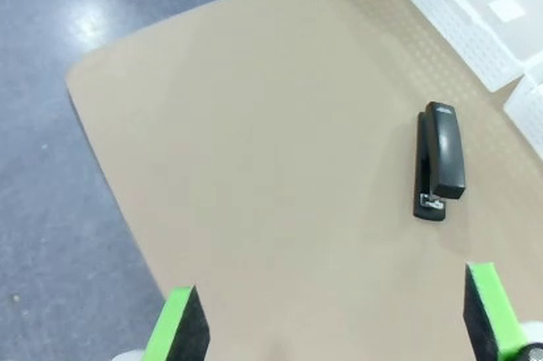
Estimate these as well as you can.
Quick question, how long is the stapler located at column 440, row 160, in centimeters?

approx. 12 centimeters

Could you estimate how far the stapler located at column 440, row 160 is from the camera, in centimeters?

approx. 43 centimeters

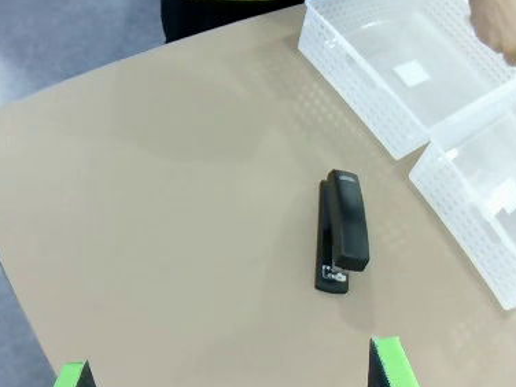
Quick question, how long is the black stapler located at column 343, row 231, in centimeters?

approx. 12 centimeters

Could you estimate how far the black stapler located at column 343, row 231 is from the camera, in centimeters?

approx. 43 centimeters

